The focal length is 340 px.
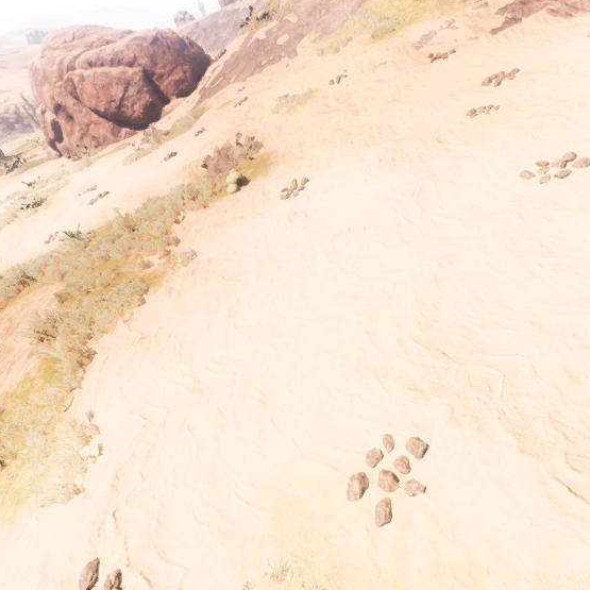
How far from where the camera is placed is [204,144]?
380 inches

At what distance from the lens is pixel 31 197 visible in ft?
43.4

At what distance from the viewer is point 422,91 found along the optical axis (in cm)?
732

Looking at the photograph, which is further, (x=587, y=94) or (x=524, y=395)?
(x=587, y=94)

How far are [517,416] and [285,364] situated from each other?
6.20 feet

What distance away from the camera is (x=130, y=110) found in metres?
16.7

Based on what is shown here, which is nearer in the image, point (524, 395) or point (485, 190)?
point (524, 395)

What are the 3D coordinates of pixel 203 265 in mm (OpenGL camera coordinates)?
(-1364, 435, -5227)

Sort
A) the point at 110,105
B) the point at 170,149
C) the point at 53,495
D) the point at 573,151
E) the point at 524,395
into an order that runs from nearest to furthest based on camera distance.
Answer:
the point at 524,395, the point at 53,495, the point at 573,151, the point at 170,149, the point at 110,105

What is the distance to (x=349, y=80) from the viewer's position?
861 cm

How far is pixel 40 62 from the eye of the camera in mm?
18566

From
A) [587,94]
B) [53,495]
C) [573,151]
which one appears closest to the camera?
[53,495]

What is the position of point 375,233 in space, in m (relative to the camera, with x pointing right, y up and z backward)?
(1.03, 0.77, -4.30)

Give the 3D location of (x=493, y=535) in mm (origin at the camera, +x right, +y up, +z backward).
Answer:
(1110, -1342, -1783)

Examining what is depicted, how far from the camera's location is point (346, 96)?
8.40m

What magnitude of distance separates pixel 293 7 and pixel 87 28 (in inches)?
484

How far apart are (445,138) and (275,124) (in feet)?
15.1

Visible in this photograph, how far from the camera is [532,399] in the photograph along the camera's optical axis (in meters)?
2.20

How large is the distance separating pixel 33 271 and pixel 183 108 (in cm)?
1082

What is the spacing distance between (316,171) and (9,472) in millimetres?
5942

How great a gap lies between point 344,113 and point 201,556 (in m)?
8.37

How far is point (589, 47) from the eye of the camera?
6.34m

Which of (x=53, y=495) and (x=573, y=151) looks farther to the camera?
(x=573, y=151)
